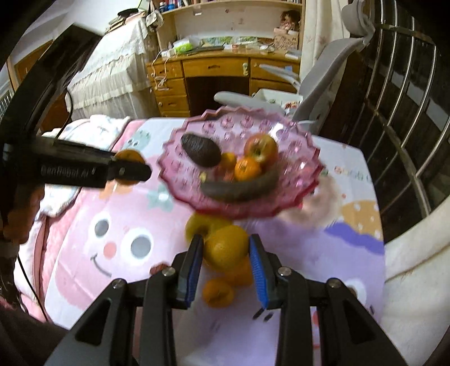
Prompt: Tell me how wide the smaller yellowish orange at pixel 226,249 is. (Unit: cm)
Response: Maybe 3.4cm.

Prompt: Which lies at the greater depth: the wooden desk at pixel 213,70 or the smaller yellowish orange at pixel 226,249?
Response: The wooden desk lies farther out.

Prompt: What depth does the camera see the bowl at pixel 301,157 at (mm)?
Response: About 283mm from the camera.

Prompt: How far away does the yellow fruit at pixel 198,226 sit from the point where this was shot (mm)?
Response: Estimated at 210mm.

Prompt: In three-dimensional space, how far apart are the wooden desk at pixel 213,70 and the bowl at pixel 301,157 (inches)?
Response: Roughly 41.8in in a straight line.

